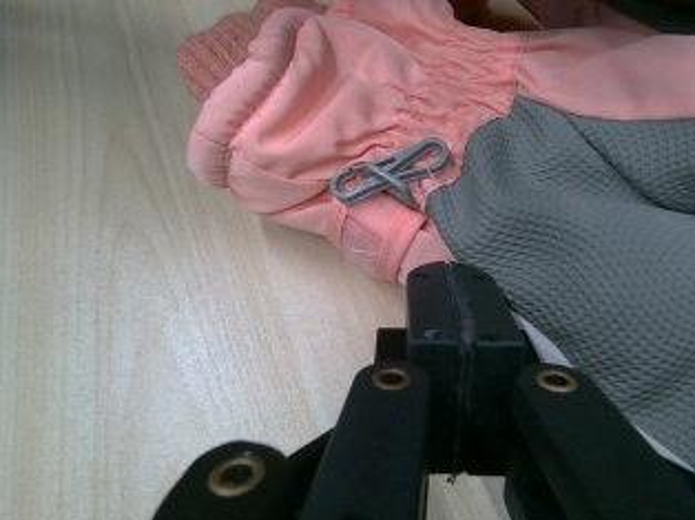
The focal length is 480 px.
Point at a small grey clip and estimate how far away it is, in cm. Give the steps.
Pixel: (384, 173)
Edges: (344, 202), (448, 163)
Size in the image = √((448 - 344)² + (202 - 163)²) = 111 px
Real size ≈ 2.5 cm
Depth = focal length · real size / size in the image = 480 · 2.5 / 111 = 10.8 cm
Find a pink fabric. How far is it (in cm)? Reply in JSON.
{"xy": [302, 91], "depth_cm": 11.0}
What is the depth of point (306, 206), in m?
0.12
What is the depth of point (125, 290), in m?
0.14
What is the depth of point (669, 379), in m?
0.08
